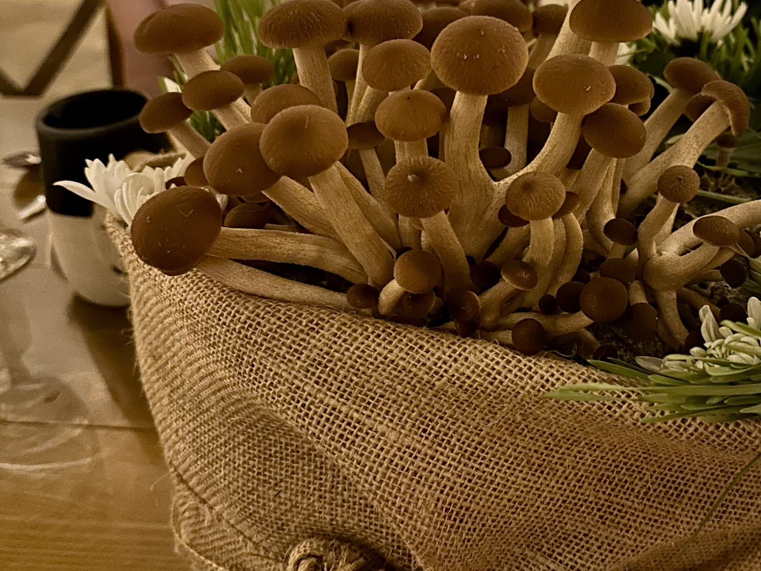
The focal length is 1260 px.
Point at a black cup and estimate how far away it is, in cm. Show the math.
Location: (88, 140)
Edges: (43, 184), (137, 91)
Size in pixels = √((137 − 43)² + (184 − 91)²) = 132 px
Physical size ≈ 6.7 cm
Depth = focal length × physical size / size in pixels = 1260 × 6.7 / 132 = 64.0 cm
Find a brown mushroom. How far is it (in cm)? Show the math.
Location: (319, 165)
Edges: (284, 109), (387, 282)
Size in pixels = √((387 − 284)² + (282 − 109)²) = 201 px
Physical size ≈ 6.4 cm
Depth = focal length × physical size / size in pixels = 1260 × 6.4 / 201 = 40.1 cm
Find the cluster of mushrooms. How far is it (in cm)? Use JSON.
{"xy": [470, 156], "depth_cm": 44.7}
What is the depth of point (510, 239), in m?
0.459
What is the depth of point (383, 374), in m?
0.420
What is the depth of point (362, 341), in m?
0.423
